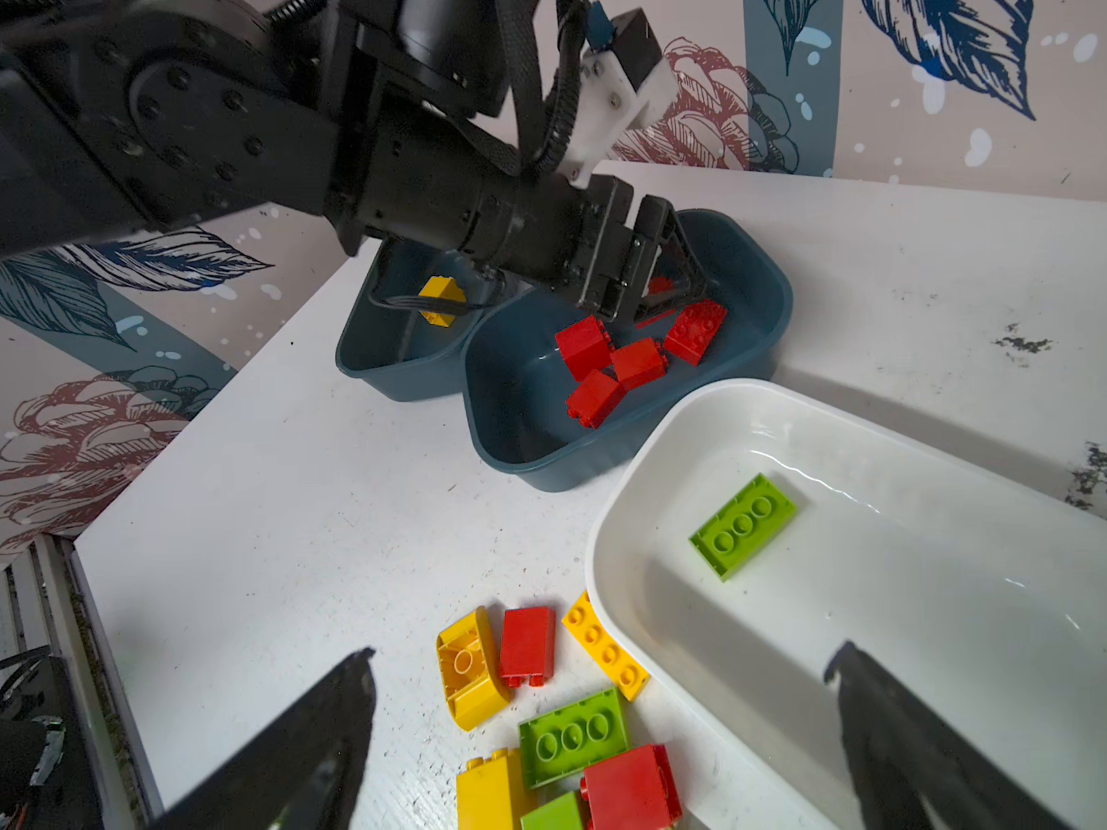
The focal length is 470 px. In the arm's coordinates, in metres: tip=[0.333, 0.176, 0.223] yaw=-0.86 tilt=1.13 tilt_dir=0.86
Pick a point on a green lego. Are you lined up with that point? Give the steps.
Green lego: pixel (750, 520)
Spot straight below the gripper: (707, 728)
Error right in the image ≈ 0.036 m
Error up in the image ≈ 0.105 m
Image right, in the arm's axes = (cos(yaw), sin(yaw)) = (cos(-0.86), sin(-0.86)) = (0.652, -0.758)
Image up, in the arm's axes = (-sin(yaw), cos(yaw)) = (0.758, 0.652)
Move = error right * image right + error up * image up = 0.036 * (0.652, -0.758) + 0.105 * (0.758, 0.652) = (0.103, 0.041) m
Target = tip + move = (0.333, 0.176) + (0.103, 0.041) = (0.436, 0.217) m
Length of the move = sqrt(0.103^2 + 0.041^2) = 0.111 m
Lined up (within 0.02 m)? 0.111 >= 0.02, so no
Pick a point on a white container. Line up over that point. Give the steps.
White container: pixel (1022, 612)
Spot straight below the gripper: (707, 728)
Error right in the image ≈ 0.159 m
Error up in the image ≈ 0.045 m
Image right, in the arm's axes = (cos(yaw), sin(yaw)) = (cos(-0.86), sin(-0.86)) = (0.652, -0.758)
Image up, in the arm's axes = (-sin(yaw), cos(yaw)) = (0.758, 0.652)
Move = error right * image right + error up * image up = 0.159 * (0.652, -0.758) + 0.045 * (0.758, 0.652) = (0.138, -0.091) m
Target = tip + move = (0.333, 0.176) + (0.138, -0.091) = (0.471, 0.085) m
Length of the move = sqrt(0.138^2 + (-0.091)^2) = 0.165 m
Lined up already (within 0.02 m)? 0.165 >= 0.02, so no
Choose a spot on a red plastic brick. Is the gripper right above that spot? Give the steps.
Red plastic brick: pixel (528, 624)
Spot straight below the gripper: (707, 728)
Error right in the image ≈ -0.115 m
Error up in the image ≈ 0.061 m
Image right, in the arm's axes = (cos(yaw), sin(yaw)) = (cos(-0.86), sin(-0.86)) = (0.652, -0.758)
Image up, in the arm's axes = (-sin(yaw), cos(yaw)) = (0.758, 0.652)
Move = error right * image right + error up * image up = -0.115 * (0.652, -0.758) + 0.061 * (0.758, 0.652) = (-0.029, 0.127) m
Target = tip + move = (0.333, 0.176) + (-0.029, 0.127) = (0.304, 0.303) m
Length of the move = sqrt((-0.029)^2 + 0.127^2) = 0.130 m
Lined up (within 0.02 m)? 0.130 >= 0.02, so no
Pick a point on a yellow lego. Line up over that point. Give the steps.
Yellow lego: pixel (579, 620)
Spot straight below the gripper: (707, 728)
Error right in the image ≈ -0.080 m
Error up in the image ≈ 0.060 m
Image right, in the arm's axes = (cos(yaw), sin(yaw)) = (cos(-0.86), sin(-0.86)) = (0.652, -0.758)
Image up, in the arm's axes = (-sin(yaw), cos(yaw)) = (0.758, 0.652)
Move = error right * image right + error up * image up = -0.080 * (0.652, -0.758) + 0.060 * (0.758, 0.652) = (-0.007, 0.100) m
Target = tip + move = (0.333, 0.176) + (-0.007, 0.100) = (0.326, 0.276) m
Length of the move = sqrt((-0.007)^2 + 0.100^2) = 0.100 m
Lined up already (within 0.02 m)? 0.100 >= 0.02, so no
